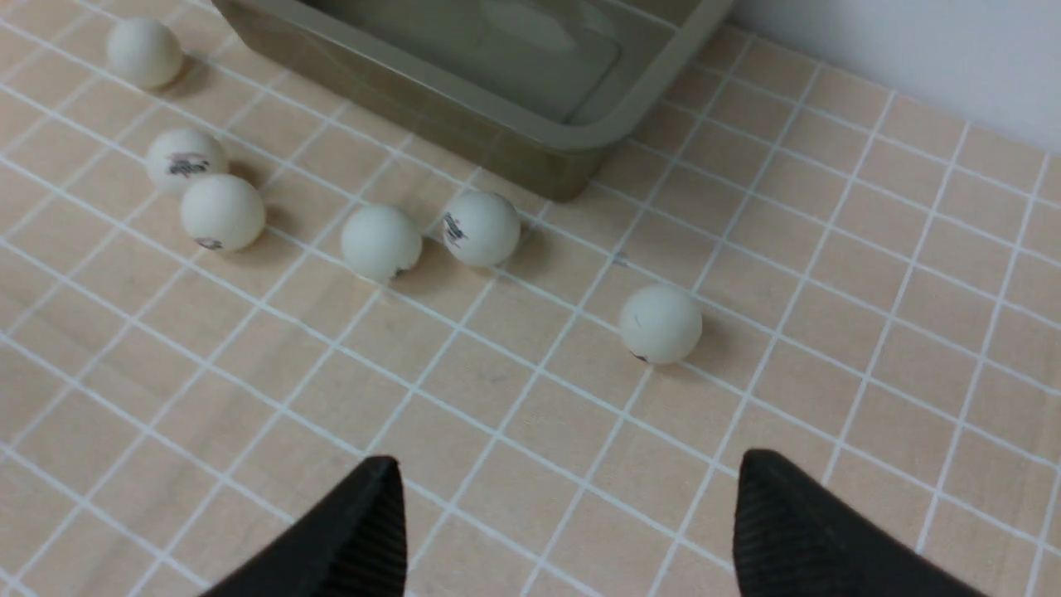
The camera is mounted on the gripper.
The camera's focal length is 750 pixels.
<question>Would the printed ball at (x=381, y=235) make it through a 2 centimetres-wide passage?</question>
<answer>No.</answer>
